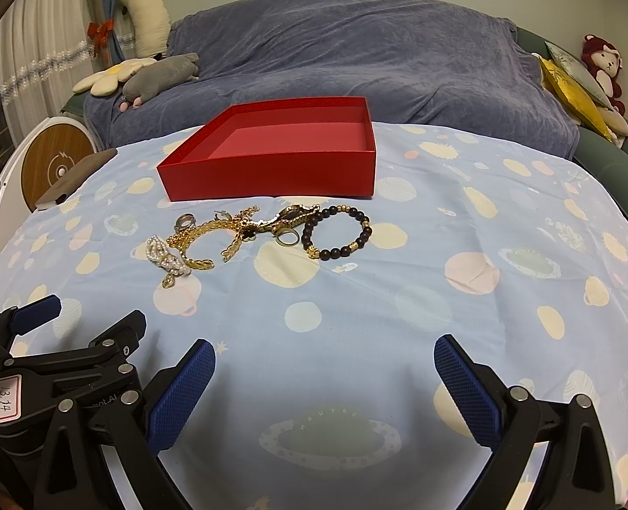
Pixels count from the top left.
Input: Estimate the distance between the camera and the spot at (x=457, y=279).
Output: around 0.188 metres
Input: How far away does the spot at (x=199, y=236) sit from the point where this was shot?
Output: around 0.242 metres
Input: Is the spot at (x=427, y=45) nearer the camera than the spot at (x=446, y=293), or is it the reverse?
Output: the spot at (x=446, y=293)
